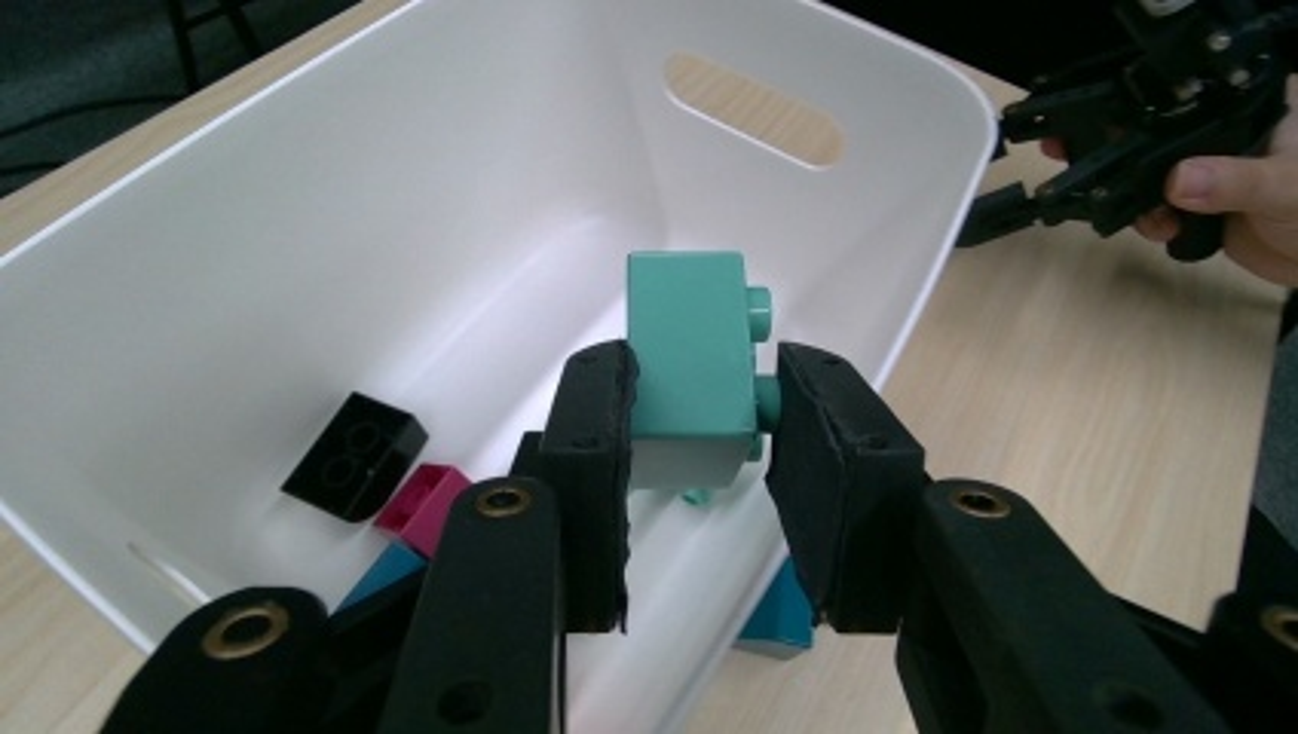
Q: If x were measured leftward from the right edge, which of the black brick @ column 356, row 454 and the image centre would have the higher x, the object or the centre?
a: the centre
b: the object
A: b
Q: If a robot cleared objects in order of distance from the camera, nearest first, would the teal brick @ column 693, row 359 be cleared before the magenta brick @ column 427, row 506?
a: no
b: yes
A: b
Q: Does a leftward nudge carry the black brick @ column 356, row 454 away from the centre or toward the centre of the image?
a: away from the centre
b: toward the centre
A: a
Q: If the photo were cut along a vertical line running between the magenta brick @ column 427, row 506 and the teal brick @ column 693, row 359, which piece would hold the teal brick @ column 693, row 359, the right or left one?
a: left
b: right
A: b
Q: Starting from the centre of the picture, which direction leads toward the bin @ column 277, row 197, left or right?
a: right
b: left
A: b
